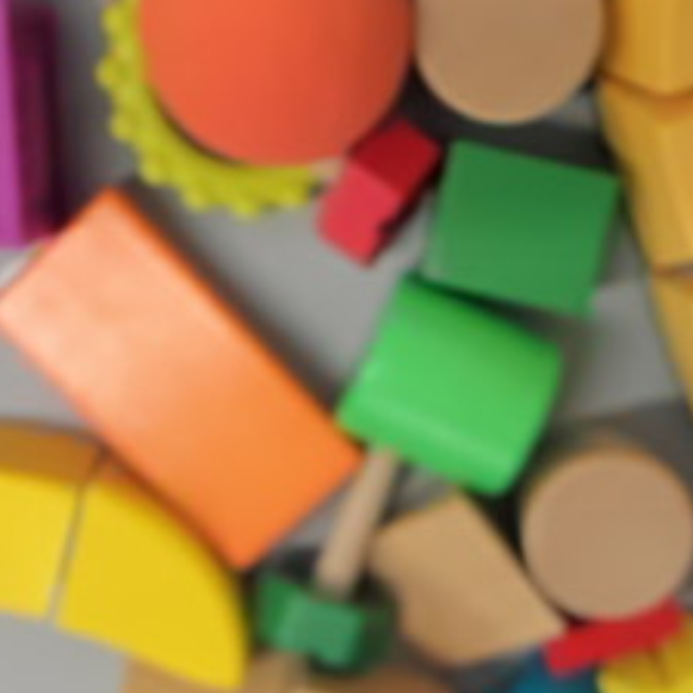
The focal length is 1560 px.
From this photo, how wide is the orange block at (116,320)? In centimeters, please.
5 cm

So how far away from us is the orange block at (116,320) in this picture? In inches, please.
15 in

